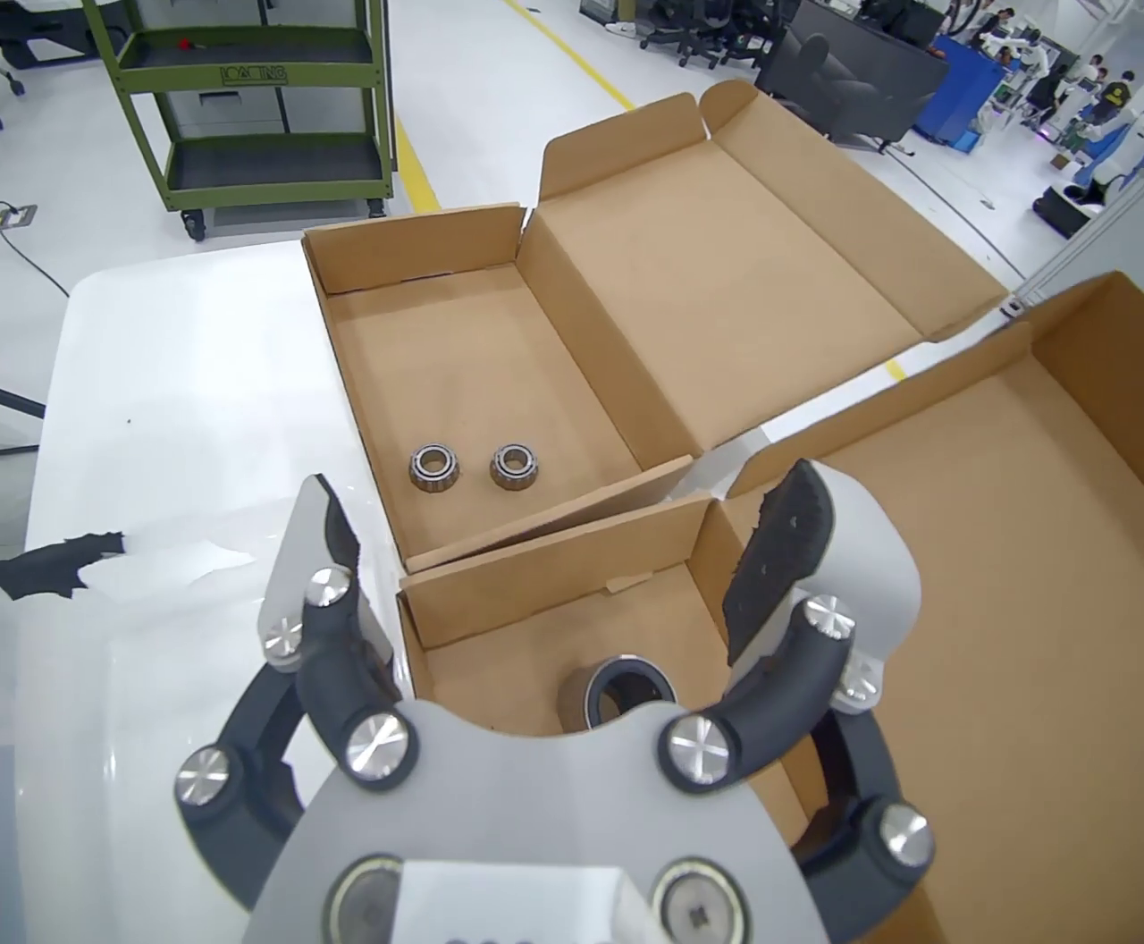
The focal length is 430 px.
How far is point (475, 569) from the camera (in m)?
0.238
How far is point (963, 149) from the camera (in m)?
3.475
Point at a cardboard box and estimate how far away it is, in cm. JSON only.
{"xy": [685, 283], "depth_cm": 36.6}
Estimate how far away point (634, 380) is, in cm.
35.1
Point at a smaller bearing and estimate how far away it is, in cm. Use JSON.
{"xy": [514, 467], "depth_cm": 34.4}
